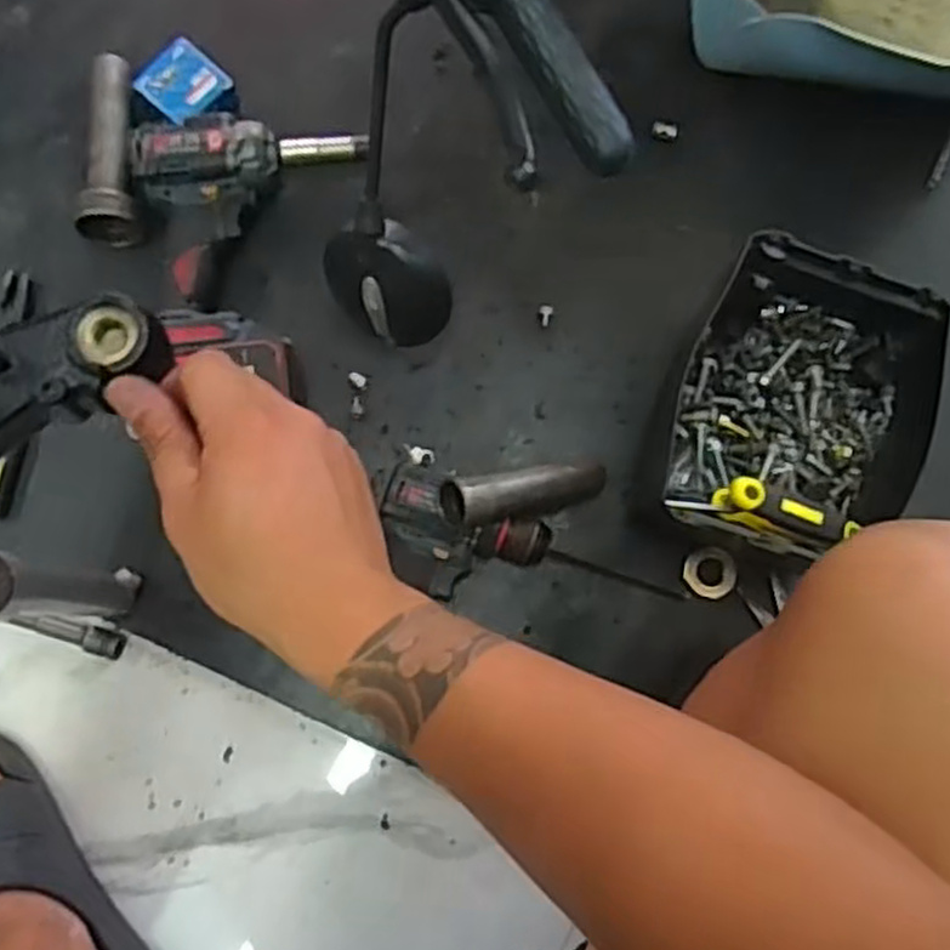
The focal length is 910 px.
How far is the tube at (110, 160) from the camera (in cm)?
75.6
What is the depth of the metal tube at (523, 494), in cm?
71.6
